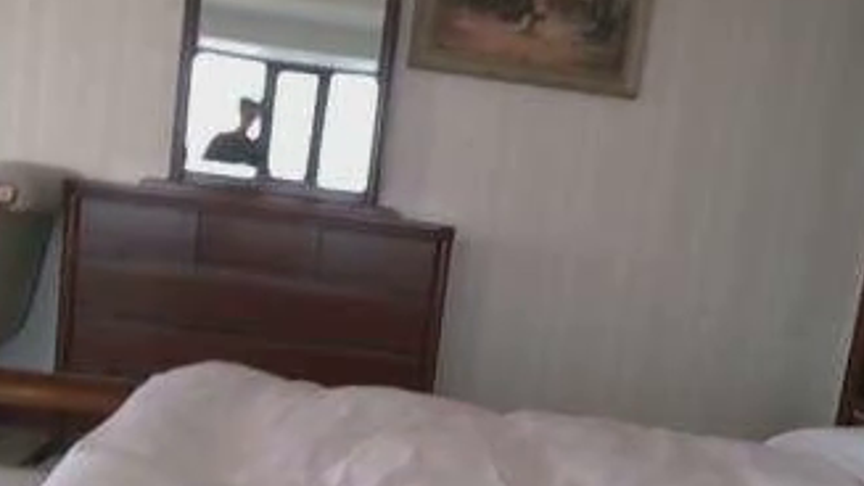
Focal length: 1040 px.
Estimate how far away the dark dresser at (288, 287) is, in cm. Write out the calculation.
Real size ≈ 111.6 cm
Opposite edges: (66, 276), (443, 295)
Size in the image = √((443 − 66)² + (295 − 276)²) = 377 px
Distance = focal length × real size ÷ size in the image = 1040 × 111.6 ÷ 377 = 307.9 cm
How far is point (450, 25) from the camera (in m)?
3.47
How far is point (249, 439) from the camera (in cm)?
130.5
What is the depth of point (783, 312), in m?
3.75
